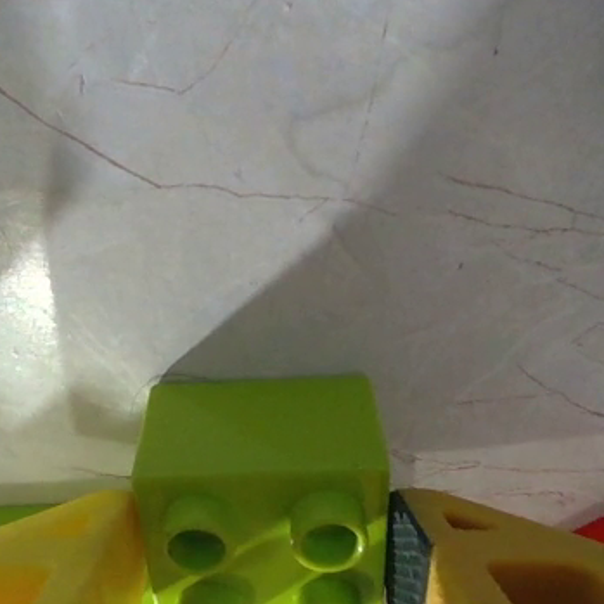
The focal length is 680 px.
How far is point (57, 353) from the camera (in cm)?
9.6
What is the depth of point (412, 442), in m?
0.103
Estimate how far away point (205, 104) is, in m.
0.080
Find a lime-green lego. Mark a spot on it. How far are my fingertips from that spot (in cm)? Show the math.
Where the fingertips would meet: pixel (267, 527), depth ≈ 9.3 cm
Lime-green lego: pixel (258, 475), depth ≈ 8.3 cm
Forward = object depth − fingertip depth = 8.3 − 9.3 = -1.0 cm
Right of the fingertips ≈ -0.1 cm
Down from the fingertips ≈ -1.0 cm
Distance = √(forward² + right² + down²) = √((-1.0)² + (-0.1)² + (-1.0)²) = 1.4 cm
